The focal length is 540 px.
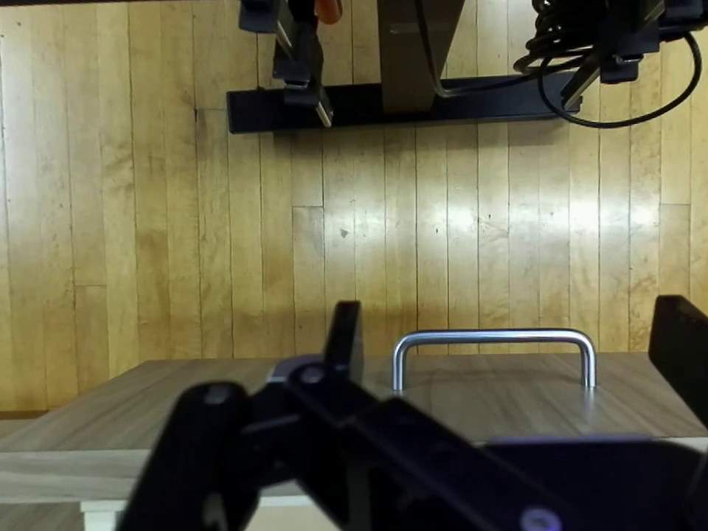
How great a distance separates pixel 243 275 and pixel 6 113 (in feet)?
1.676

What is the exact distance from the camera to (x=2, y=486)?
0.211 meters

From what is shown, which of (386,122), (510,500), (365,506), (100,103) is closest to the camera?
(510,500)

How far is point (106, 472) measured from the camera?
20.9 cm

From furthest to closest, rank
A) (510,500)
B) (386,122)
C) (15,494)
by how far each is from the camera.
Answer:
1. (386,122)
2. (15,494)
3. (510,500)

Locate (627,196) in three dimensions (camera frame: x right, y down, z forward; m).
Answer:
(0.512, -0.130, 0.971)

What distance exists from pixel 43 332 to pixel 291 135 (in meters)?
0.577

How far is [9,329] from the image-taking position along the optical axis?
3.439 ft

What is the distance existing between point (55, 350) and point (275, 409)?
3.522 feet

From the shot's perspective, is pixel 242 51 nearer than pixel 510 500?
No

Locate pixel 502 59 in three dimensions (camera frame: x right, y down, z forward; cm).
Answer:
(27.1, -37.6, 96.4)

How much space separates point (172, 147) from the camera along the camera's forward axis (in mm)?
1021

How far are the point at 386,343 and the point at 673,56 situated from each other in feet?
2.509

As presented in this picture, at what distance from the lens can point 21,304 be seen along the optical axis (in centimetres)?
104.6

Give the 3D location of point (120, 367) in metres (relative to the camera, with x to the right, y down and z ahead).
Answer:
(-0.425, 0.188, 1.038)

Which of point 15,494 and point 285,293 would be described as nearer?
point 15,494

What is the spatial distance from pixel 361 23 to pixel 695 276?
30.76 inches

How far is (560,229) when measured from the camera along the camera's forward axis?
3.225 ft

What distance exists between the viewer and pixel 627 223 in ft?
3.195

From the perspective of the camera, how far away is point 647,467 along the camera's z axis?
87mm

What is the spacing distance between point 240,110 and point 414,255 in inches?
15.68

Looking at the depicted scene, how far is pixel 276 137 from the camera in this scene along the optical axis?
1009 millimetres

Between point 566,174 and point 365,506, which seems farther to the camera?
point 566,174
